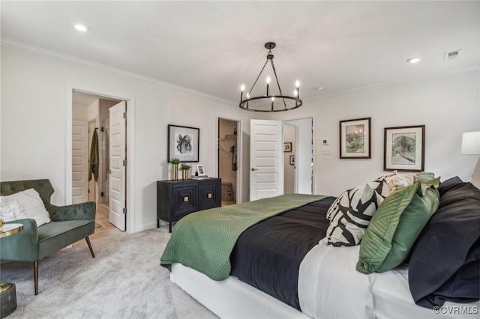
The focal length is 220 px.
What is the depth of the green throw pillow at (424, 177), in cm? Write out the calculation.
Edges: (414, 176), (434, 176)
True size ≈ 22.2 cm
Apparent size = 434 − 414 = 20 px
Depth = focal length × true size ÷ apparent size = 220 × 22.2 ÷ 20 = 244.2 cm
